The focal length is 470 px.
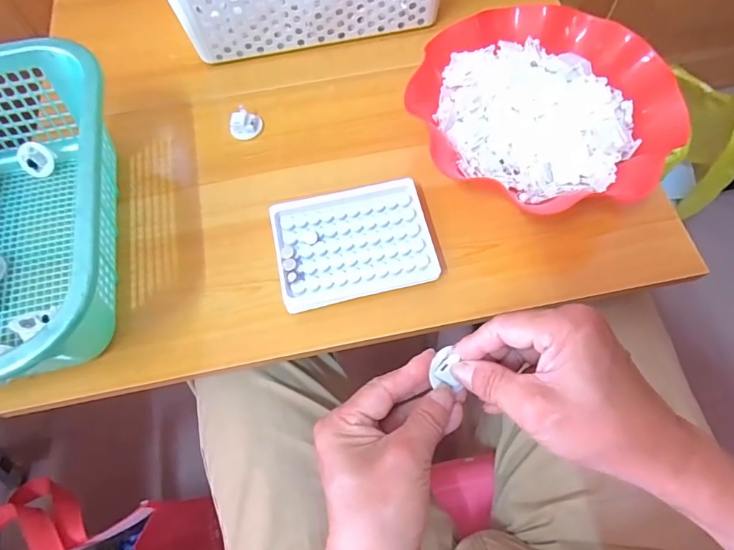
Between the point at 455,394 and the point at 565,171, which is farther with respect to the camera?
the point at 565,171

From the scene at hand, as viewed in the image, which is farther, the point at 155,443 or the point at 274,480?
the point at 155,443

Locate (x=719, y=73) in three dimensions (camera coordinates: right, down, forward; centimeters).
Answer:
(86.0, -49.3, 113.7)

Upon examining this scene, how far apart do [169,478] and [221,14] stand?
28.64 inches

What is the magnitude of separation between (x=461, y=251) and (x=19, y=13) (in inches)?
29.40

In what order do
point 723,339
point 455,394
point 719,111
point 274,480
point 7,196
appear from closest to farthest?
point 455,394
point 274,480
point 7,196
point 719,111
point 723,339

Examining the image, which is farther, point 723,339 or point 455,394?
point 723,339

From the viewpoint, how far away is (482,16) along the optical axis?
1.462ft

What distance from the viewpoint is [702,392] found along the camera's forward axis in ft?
2.723

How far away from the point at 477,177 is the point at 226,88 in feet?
0.952

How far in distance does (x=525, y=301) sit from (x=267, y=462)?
0.847 feet

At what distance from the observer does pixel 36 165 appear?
1.500 feet

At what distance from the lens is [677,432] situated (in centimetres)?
24.2

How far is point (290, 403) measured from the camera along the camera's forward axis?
0.413m

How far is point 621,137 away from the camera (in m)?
0.403

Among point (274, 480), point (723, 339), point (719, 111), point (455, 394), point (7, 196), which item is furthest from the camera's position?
point (723, 339)

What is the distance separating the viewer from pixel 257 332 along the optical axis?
1.296ft

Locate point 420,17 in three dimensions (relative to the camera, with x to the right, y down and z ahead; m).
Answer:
(0.059, -0.286, 0.516)

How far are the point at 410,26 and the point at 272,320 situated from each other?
1.202ft

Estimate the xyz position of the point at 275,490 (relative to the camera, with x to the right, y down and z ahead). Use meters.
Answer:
(-0.075, 0.176, 0.382)

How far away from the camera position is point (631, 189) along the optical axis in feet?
1.259

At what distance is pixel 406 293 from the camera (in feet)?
1.341
